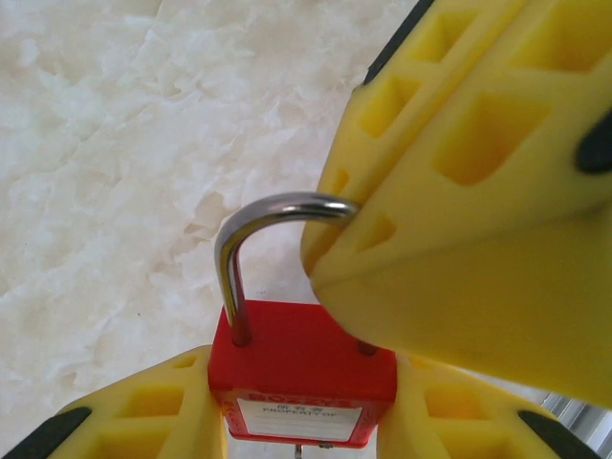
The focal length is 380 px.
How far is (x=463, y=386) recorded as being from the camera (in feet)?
0.238

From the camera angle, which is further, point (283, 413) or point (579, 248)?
point (283, 413)

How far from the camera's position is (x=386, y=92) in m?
0.062

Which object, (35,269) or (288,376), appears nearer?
(288,376)

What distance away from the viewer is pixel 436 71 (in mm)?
51

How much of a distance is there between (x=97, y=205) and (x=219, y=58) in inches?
6.12

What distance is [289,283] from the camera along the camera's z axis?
0.281 metres

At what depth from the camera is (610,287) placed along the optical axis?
0.096 ft

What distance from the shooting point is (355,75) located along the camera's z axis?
0.321 m

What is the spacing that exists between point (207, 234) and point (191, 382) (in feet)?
0.717

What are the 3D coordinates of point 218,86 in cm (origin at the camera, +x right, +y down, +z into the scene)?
(-6.7, -12.1, 31.0)

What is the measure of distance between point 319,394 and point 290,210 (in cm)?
4.1

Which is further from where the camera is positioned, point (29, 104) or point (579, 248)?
point (29, 104)

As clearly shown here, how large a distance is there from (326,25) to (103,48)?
7.48 inches

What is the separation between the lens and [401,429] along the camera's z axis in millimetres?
66

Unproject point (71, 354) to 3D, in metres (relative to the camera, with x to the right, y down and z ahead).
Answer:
(-0.160, 0.085, 0.261)

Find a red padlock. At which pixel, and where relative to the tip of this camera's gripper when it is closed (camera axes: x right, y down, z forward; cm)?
(300, 364), offset (-0.1, -0.8, -1.8)

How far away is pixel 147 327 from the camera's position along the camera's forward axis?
0.268 m
